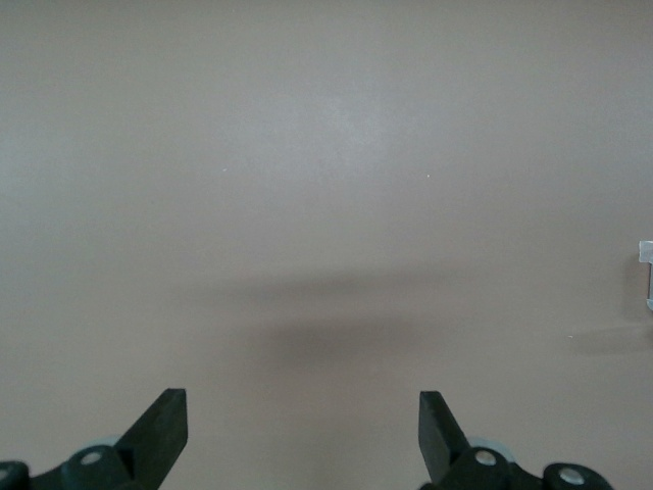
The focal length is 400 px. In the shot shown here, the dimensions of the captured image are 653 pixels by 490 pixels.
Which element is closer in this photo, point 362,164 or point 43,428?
point 362,164

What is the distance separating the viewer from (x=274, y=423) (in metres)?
0.59

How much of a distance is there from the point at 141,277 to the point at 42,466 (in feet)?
1.12

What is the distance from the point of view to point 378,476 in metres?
0.59

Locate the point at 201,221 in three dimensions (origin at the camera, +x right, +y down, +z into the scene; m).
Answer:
(-0.178, -0.040, 0.549)

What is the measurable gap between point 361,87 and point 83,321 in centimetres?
51.6

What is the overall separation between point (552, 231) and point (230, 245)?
447 millimetres

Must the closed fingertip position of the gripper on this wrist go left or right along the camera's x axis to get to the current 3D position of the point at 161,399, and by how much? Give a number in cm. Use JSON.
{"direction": "left", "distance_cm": 4.8}

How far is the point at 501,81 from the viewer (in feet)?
1.70

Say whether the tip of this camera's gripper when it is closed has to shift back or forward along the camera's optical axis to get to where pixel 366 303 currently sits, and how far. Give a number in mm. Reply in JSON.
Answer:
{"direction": "forward", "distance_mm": 396}

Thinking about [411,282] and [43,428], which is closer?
[411,282]

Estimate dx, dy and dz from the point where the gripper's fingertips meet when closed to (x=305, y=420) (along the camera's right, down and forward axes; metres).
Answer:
(-0.026, 0.191, 0.422)

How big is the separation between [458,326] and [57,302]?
58.0 cm

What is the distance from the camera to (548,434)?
1.906ft

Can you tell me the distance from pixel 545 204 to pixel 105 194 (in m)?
0.61

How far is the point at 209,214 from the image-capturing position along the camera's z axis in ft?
1.80

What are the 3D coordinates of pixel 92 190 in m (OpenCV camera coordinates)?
(-0.331, -0.082, 0.547)

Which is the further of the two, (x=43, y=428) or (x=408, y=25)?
(x=43, y=428)

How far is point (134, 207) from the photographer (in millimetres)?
549

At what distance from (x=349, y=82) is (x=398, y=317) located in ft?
1.08

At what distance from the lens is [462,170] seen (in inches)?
21.00

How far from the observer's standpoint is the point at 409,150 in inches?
20.91

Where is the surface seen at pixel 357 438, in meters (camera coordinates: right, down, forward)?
(0.042, 0.282, 0.588)

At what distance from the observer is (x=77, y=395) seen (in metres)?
0.59

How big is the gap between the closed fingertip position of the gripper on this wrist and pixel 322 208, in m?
0.40
